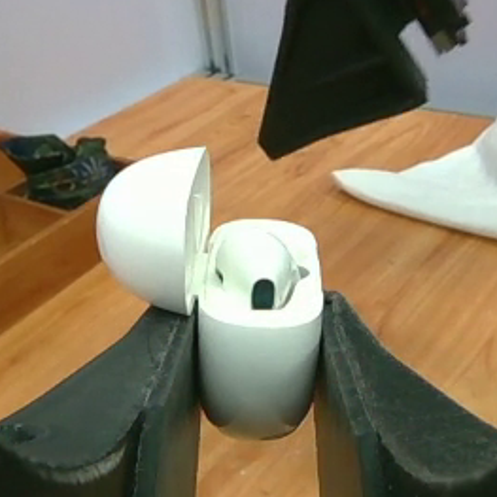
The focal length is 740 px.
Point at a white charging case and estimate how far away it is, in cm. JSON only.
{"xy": [257, 371], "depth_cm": 11.1}
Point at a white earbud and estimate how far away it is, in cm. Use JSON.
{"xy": [257, 269], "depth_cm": 12.5}
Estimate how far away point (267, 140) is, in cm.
32.1
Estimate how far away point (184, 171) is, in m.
0.124
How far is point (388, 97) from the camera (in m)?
0.292
